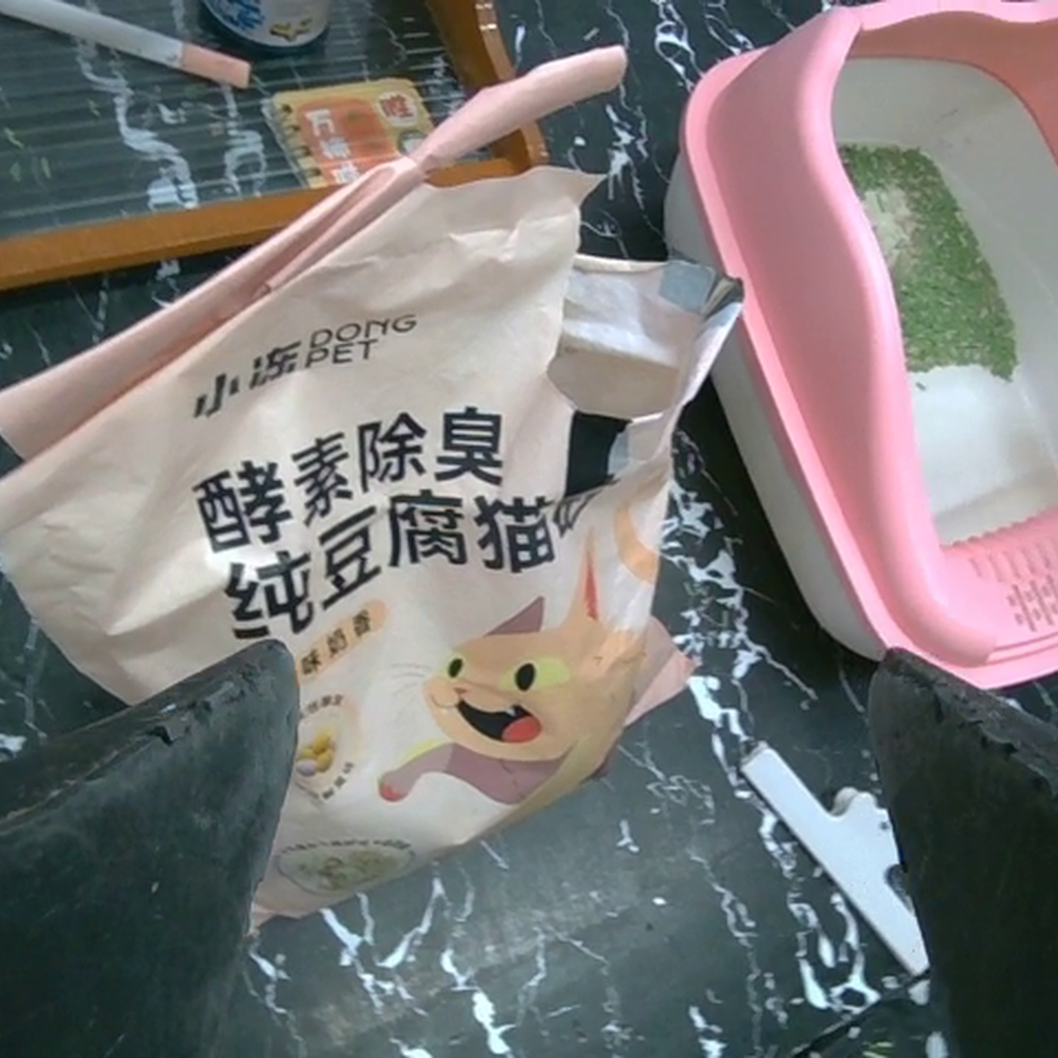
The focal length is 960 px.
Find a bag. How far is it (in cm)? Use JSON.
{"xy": [355, 479], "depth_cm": 28.4}
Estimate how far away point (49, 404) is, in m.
0.217
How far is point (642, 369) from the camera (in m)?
0.369
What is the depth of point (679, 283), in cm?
35.2
